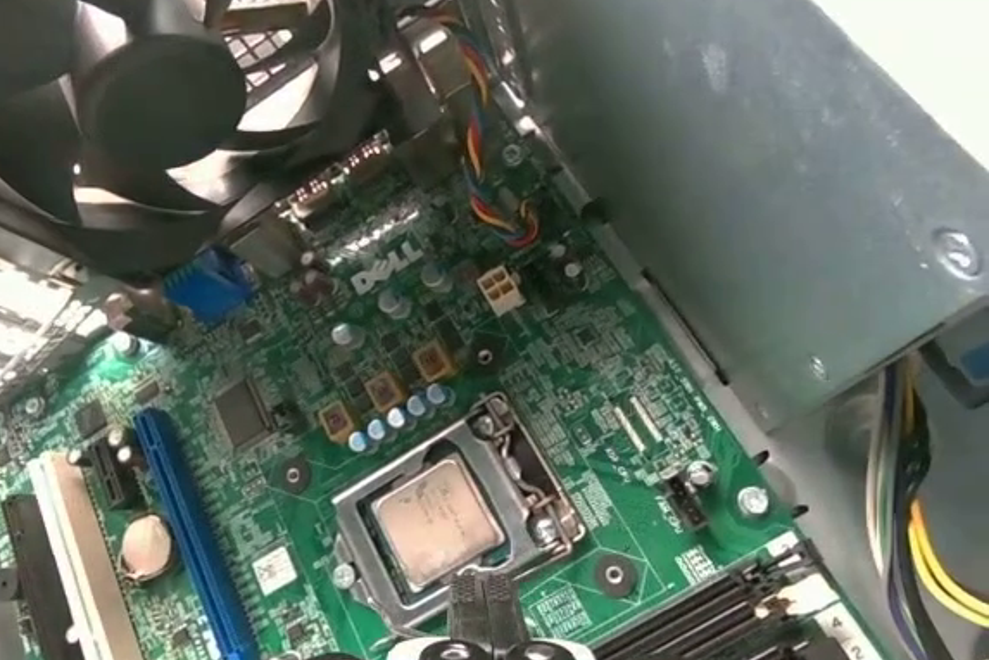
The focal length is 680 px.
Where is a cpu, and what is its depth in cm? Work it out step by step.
Position in the image: (439, 520)
Opposite edges: (390, 547), (481, 496)
Size in the image = √((481 − 390)² + (547 − 496)²) = 104 px
Real size ≈ 3.2 cm
Depth = focal length × real size ÷ size in the image = 680 × 3.2 ÷ 104 = 20.9 cm
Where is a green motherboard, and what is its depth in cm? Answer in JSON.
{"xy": [316, 420], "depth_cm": 23.0}
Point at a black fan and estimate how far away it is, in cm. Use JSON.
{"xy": [145, 75], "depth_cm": 14.2}
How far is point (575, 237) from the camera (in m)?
0.219
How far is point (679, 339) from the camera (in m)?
0.206
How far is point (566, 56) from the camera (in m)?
0.165
